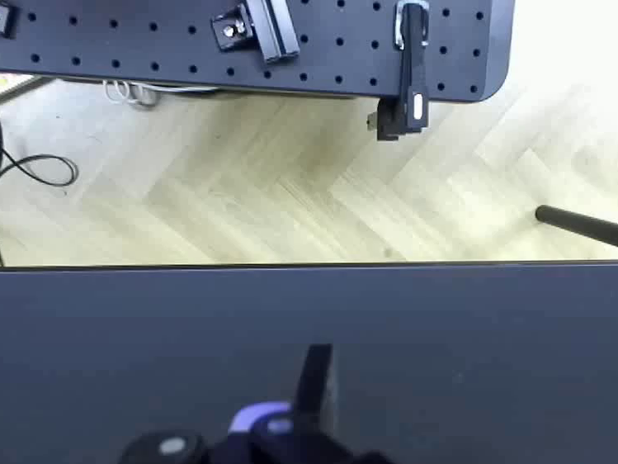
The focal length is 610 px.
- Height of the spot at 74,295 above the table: 0 millimetres
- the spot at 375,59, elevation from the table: 36 millimetres
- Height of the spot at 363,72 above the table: 35 millimetres
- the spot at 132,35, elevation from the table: 37 millimetres
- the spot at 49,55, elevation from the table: 36 millimetres
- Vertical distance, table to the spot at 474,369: 0 millimetres
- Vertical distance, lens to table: 596 millimetres
